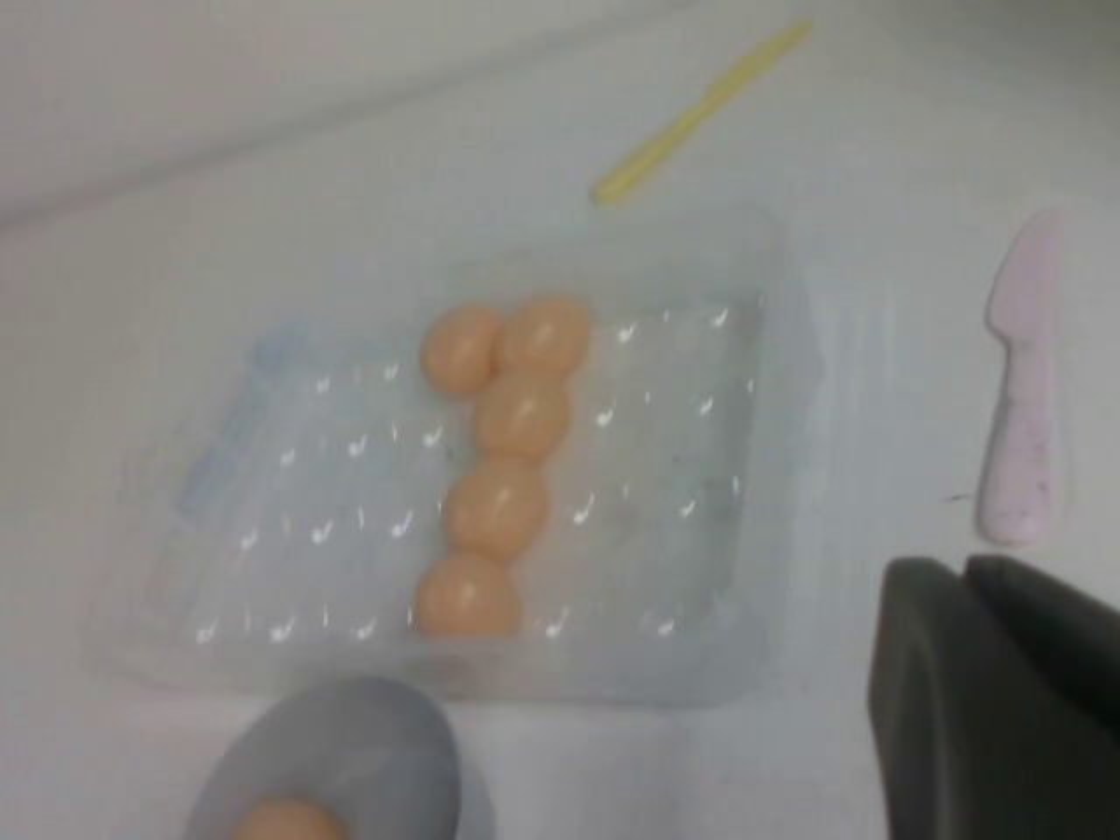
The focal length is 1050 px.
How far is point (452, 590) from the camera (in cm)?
41.6
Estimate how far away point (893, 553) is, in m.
0.391
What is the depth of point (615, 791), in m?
0.384
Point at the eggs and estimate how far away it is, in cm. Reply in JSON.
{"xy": [499, 508], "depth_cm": 45.0}
